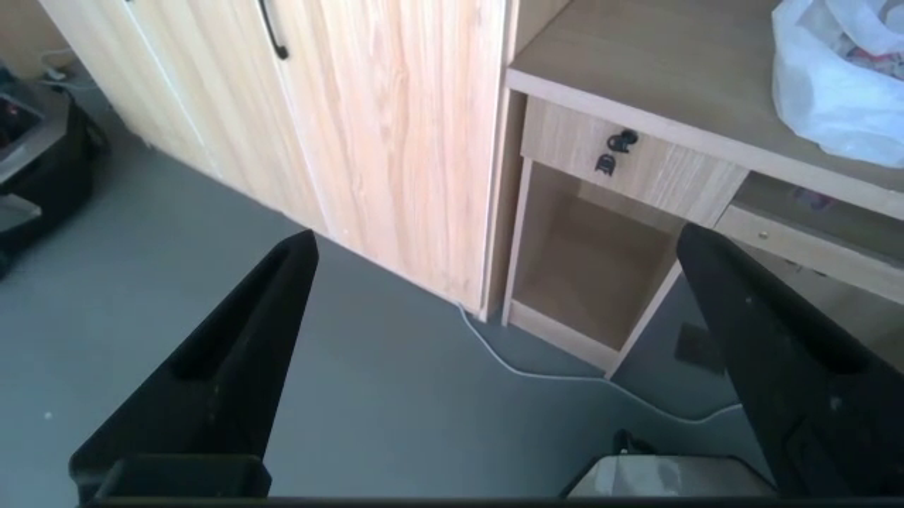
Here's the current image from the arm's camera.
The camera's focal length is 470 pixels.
Operator: Could you check if the bag at (827, 103) is to the left or right of the locked drawer at (685, 182) in this image?
Robot: right
Operator: In the image, should the locked drawer at (685, 182) move up or down to reach the bag at (827, 103)?
Robot: up
